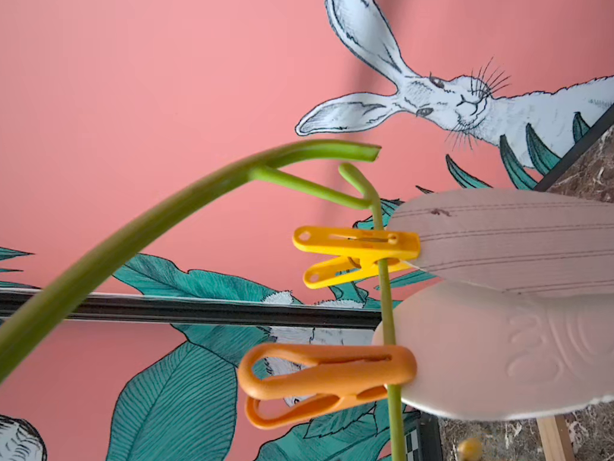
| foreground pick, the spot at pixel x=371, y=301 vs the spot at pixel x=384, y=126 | the spot at pixel x=384, y=126 |
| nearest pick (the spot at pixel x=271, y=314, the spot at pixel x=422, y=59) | the spot at pixel x=422, y=59 |
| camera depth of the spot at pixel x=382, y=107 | 40.6 centimeters |
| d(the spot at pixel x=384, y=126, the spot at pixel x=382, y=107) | 2.3 centimeters |
